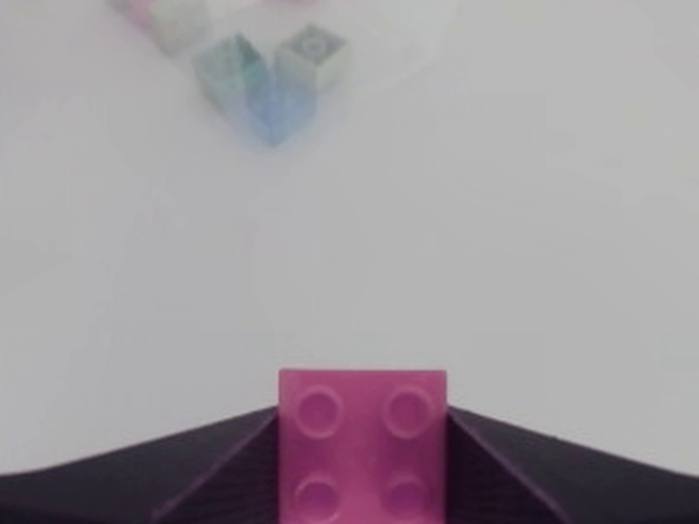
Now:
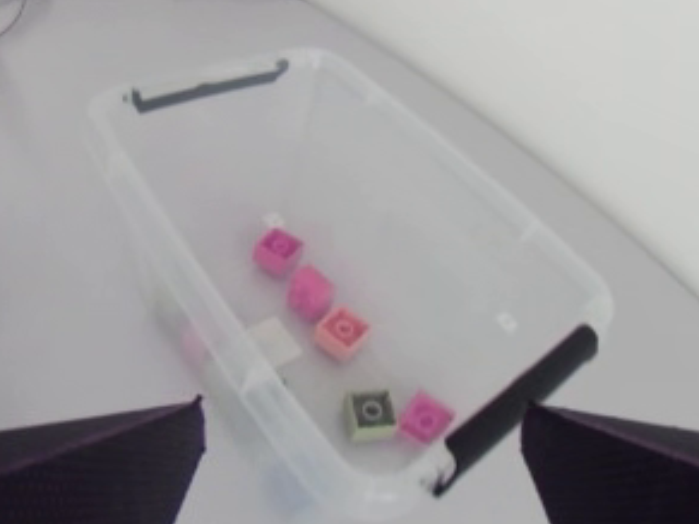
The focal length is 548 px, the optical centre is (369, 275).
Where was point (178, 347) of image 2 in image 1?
[130, 13]
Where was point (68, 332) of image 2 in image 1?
[19, 34]
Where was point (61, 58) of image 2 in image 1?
out of view
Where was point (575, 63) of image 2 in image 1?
out of view
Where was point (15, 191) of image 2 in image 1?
out of view
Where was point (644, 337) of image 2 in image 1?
[657, 3]
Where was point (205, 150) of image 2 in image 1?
out of view
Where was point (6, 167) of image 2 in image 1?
out of view
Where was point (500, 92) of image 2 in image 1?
out of view
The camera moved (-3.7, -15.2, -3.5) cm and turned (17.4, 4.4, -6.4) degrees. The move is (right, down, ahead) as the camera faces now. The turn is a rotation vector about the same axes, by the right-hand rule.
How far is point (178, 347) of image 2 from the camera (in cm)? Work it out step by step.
In image 1: (130, 13)
Lens distortion: too large to triangulate
Depth by eye: about 39.1 cm
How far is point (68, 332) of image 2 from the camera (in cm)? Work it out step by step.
In image 1: (19, 34)
Lens distortion: too large to triangulate
Depth by eye: about 37.5 cm
